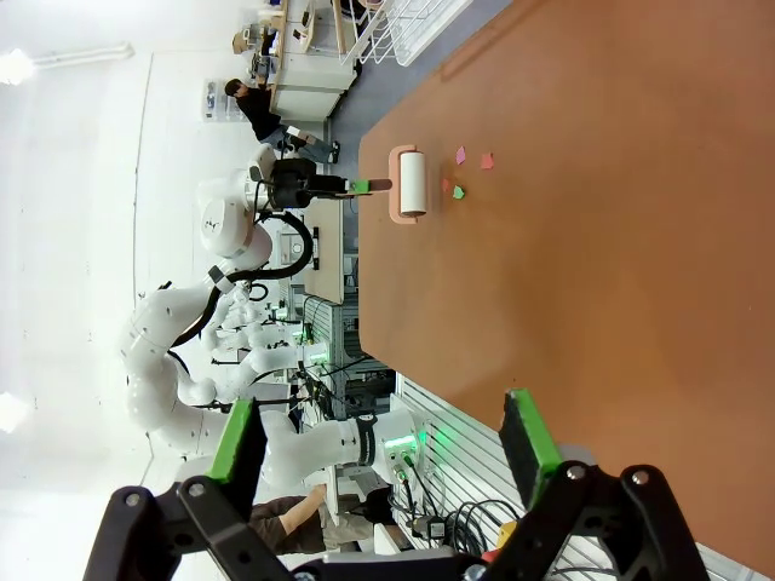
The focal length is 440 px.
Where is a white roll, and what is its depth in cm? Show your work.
Location: (413, 162)
Endpoints: (412, 153), (412, 216)
Apparent span = 216 − 153 = 63 px
Physical span ≈ 11.0 cm
Depth = focal length × physical span ÷ apparent span = 440 × 11.0 ÷ 63 = 76.8 cm
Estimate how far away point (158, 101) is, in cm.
391.0
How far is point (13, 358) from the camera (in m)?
3.436
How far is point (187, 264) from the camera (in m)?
4.199
